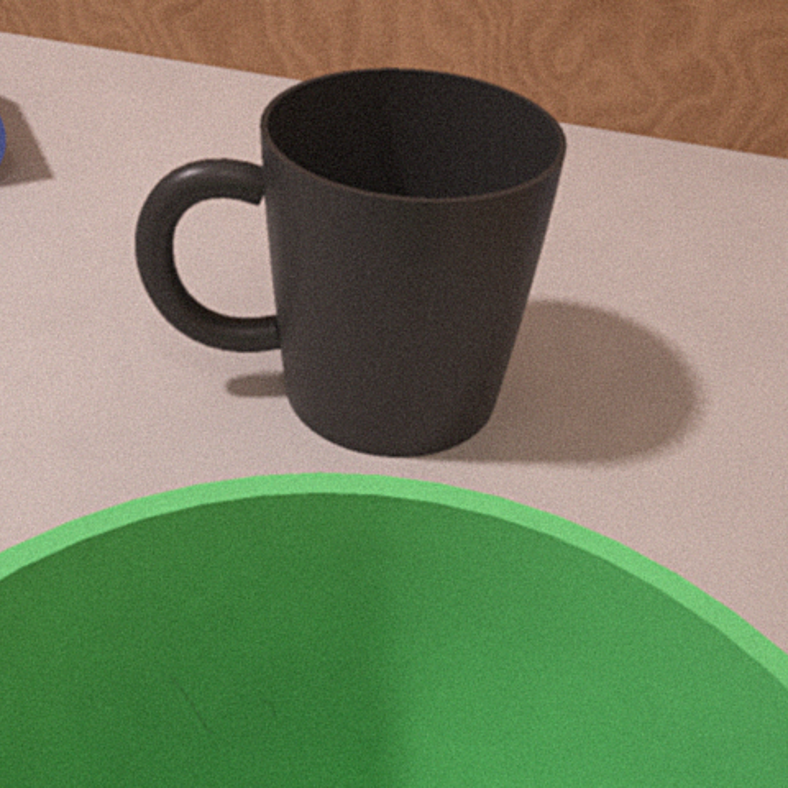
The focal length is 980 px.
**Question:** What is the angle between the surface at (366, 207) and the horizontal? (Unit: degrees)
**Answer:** About 88°.

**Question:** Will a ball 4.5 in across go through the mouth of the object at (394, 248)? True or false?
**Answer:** False.

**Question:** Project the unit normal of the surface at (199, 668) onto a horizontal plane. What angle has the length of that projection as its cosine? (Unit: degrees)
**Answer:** About 6°.

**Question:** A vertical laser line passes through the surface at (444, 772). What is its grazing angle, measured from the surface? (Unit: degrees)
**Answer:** About 13°.

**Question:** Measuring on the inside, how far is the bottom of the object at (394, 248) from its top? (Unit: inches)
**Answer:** About 3.0 in.

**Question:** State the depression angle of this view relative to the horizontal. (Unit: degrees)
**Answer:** About 40°.

